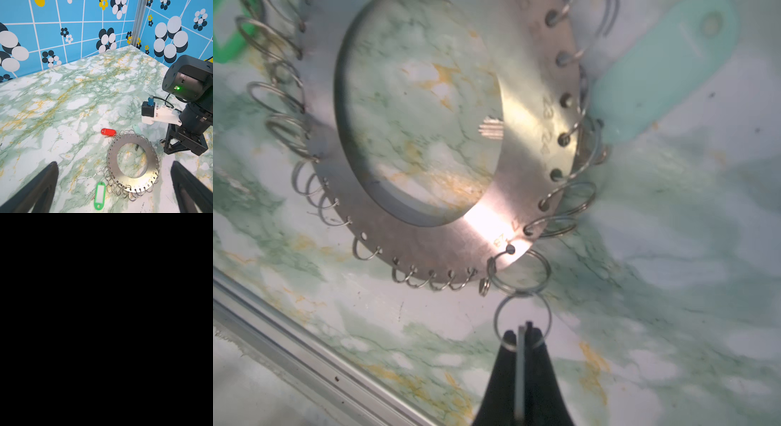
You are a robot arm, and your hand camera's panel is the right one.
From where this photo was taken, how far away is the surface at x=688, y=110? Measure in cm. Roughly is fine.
7

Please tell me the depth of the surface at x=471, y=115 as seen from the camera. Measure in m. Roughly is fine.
0.10

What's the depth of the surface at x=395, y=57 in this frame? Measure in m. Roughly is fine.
0.11

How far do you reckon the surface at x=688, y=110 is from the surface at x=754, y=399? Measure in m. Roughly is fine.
0.13

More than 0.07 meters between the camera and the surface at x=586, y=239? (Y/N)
Y.

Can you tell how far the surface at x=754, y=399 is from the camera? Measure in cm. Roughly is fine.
10

